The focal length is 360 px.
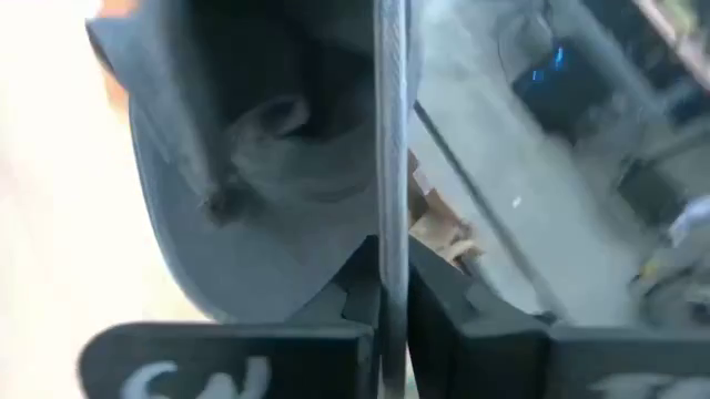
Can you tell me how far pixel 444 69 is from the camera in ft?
7.86

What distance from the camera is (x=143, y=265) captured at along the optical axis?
1.029 ft

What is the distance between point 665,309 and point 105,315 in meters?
2.76

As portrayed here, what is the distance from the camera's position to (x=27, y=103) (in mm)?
335

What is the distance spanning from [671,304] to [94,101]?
2793 millimetres

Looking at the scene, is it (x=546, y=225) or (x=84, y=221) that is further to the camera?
(x=546, y=225)

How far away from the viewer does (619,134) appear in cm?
278.3

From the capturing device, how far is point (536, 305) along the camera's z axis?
1.75 meters

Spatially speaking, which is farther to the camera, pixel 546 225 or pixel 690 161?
pixel 690 161

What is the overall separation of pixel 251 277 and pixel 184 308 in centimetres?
19.6

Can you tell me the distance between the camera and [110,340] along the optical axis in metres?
0.04

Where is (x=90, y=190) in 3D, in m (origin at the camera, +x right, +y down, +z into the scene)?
(-0.239, -0.008, 0.324)

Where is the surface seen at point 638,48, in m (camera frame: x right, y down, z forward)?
(1.938, -1.028, 2.455)

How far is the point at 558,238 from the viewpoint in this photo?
2.10 metres

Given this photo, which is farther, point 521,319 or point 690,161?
point 690,161

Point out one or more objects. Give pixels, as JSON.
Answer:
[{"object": "crown", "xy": [255, 144]}]

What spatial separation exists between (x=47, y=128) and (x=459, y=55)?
2638mm

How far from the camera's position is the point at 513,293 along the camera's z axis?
171.9 centimetres
